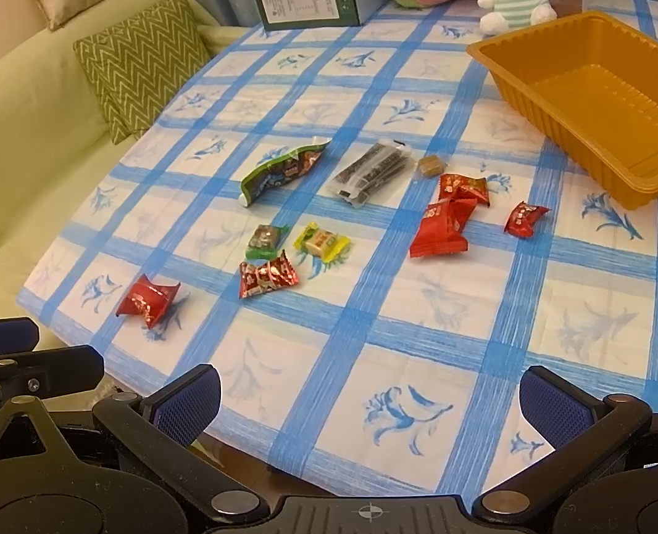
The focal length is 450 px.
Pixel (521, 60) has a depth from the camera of 47 cm.
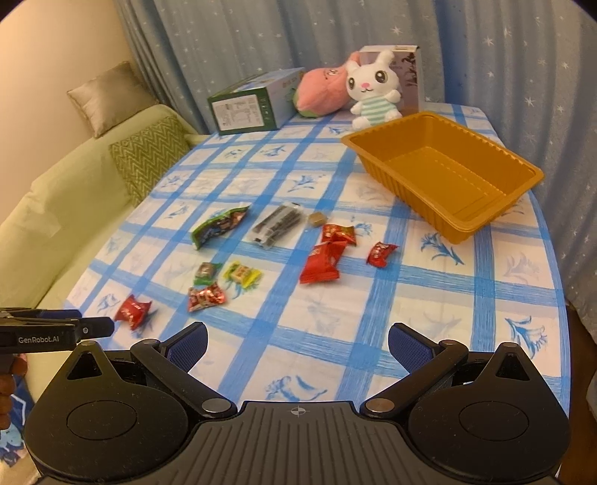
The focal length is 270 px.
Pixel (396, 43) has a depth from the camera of 58 cm.
